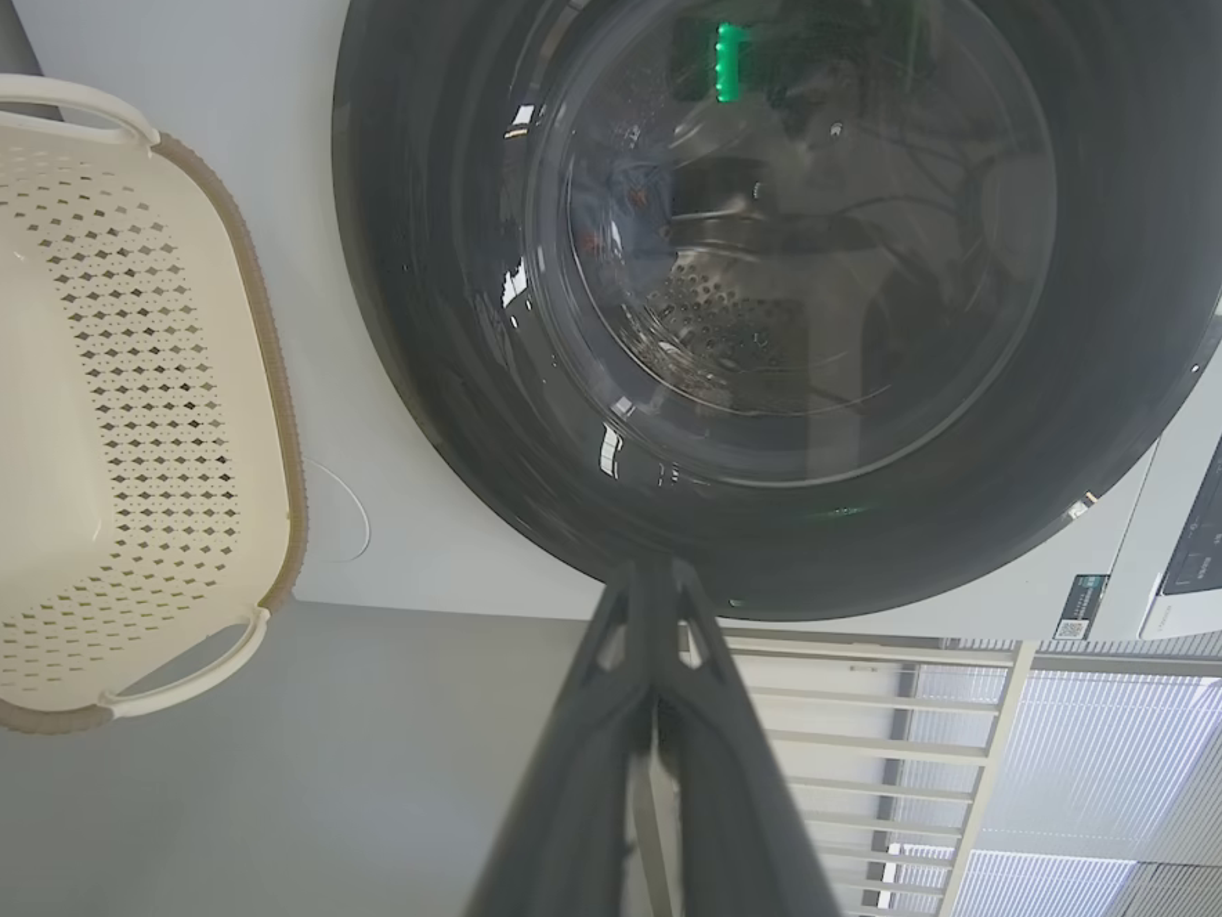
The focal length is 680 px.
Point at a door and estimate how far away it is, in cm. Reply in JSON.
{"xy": [452, 321], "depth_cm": 40.2}
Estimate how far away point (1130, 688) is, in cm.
120.2
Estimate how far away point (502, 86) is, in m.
0.353
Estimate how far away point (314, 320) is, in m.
0.453
